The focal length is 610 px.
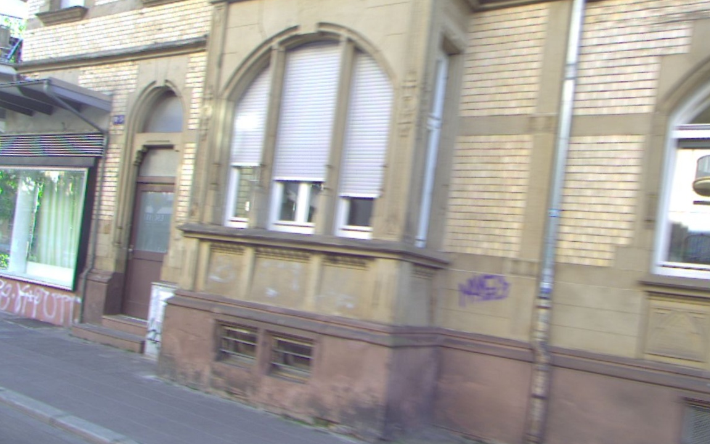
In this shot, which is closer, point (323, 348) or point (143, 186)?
point (323, 348)

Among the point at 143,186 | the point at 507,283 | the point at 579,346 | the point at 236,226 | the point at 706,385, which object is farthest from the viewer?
the point at 143,186

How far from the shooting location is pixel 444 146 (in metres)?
6.80

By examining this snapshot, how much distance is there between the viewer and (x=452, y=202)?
22.1 ft

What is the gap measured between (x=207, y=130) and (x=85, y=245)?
14.3ft

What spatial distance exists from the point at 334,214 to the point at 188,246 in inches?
80.9

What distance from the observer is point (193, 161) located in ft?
31.3

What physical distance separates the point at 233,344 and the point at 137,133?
4.93 metres

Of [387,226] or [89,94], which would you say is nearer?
[387,226]

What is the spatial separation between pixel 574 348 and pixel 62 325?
8.71m

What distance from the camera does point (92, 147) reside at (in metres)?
10.9

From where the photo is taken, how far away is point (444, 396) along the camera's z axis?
248 inches

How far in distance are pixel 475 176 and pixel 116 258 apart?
650cm

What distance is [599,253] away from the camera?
5.83 metres

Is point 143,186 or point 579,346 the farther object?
point 143,186

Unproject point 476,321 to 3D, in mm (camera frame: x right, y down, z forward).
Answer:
(1295, 1019, 6337)

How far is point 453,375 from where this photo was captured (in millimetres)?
6254

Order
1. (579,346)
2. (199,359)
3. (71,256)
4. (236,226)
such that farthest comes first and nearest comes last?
(71,256) → (236,226) → (199,359) → (579,346)

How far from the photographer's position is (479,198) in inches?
258

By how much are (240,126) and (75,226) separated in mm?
5956

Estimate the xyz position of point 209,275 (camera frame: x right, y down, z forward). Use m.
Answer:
(-1.73, 0.63, 7.44)

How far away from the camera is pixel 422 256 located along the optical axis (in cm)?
605

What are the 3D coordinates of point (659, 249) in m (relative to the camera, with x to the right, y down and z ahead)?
(2.99, 0.25, 5.76)
